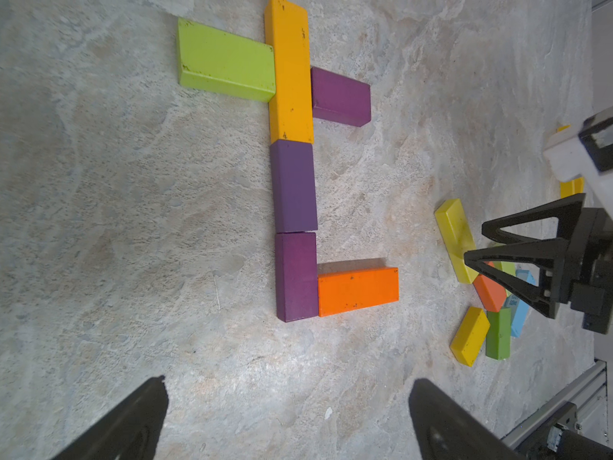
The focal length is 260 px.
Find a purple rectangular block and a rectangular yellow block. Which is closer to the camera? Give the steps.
Purple rectangular block: at (291, 155), depth: about 17.9 cm
Rectangular yellow block: at (449, 214), depth: about 26.8 cm
Compare the depths: 17.9 < 26.8
Answer: purple rectangular block
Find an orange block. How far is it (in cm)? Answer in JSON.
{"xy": [355, 289], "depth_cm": 20.6}
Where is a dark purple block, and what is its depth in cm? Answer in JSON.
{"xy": [342, 99], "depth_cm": 20.0}
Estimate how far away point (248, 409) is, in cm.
17.7
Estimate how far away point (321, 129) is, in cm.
20.7
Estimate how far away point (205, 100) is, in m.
0.165
